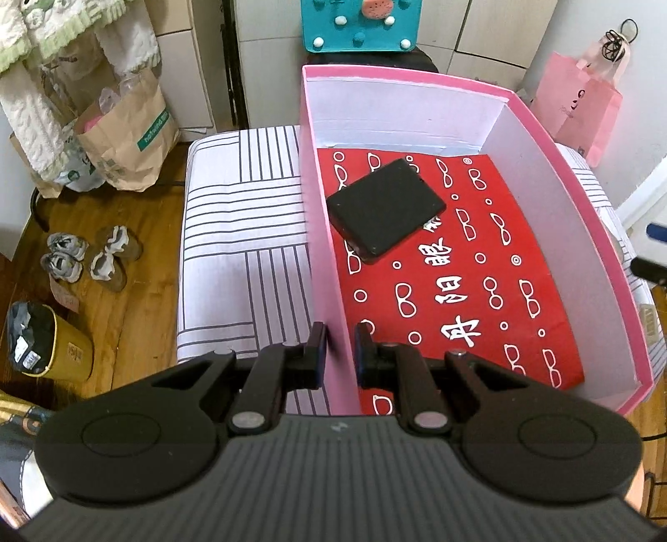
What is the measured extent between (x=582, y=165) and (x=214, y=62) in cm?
116.9

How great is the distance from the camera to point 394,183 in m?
0.263

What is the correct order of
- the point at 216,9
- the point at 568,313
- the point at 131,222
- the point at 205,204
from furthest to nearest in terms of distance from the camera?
the point at 131,222 > the point at 216,9 > the point at 205,204 > the point at 568,313

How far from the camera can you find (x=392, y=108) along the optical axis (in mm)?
256

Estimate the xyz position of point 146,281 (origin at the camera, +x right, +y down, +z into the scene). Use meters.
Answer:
(-0.640, 0.080, 0.913)

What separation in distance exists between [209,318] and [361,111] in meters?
0.215

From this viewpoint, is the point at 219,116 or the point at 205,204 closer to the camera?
the point at 205,204

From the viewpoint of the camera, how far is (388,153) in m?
0.287

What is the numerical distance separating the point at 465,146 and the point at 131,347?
1012 mm

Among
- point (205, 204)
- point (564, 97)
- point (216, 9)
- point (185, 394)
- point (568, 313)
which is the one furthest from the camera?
point (216, 9)

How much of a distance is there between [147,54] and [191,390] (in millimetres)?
1118

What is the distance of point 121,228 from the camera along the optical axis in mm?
924

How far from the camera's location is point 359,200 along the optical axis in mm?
252

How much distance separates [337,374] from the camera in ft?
0.440

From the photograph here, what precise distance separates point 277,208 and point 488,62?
1.088 m

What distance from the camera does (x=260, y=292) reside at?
0.236 meters

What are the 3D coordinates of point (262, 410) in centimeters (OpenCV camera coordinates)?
(-1.7, 3.4, 6.2)

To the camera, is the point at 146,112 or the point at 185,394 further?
the point at 146,112

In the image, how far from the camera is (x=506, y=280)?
0.236 metres

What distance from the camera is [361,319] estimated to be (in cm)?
21.9

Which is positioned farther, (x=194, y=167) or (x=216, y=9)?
(x=216, y=9)

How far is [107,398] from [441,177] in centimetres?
29.9

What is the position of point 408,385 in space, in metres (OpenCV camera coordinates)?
(0.018, 0.033, 0.074)
